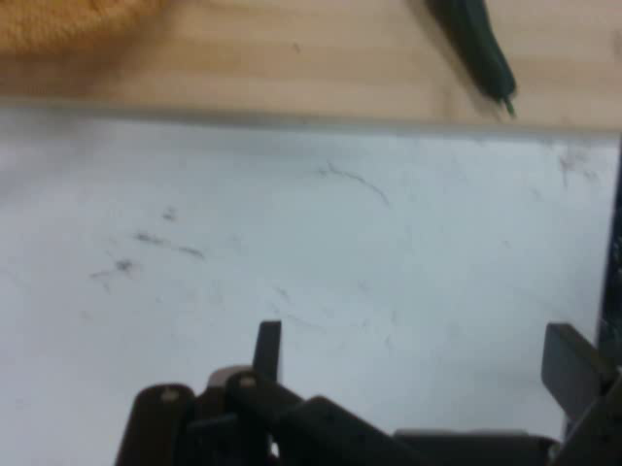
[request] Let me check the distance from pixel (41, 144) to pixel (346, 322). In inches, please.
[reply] 9.1
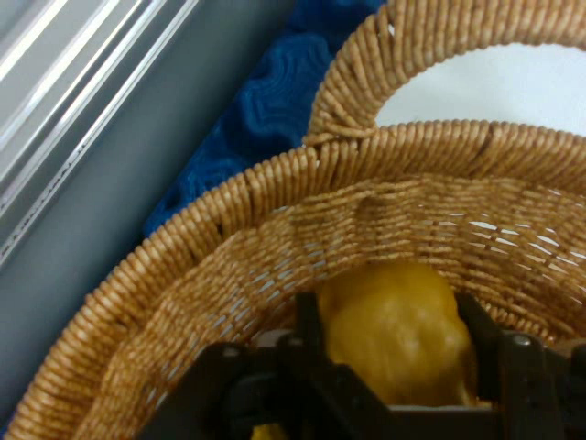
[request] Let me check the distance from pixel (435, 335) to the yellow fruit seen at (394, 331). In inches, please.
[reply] 0.5
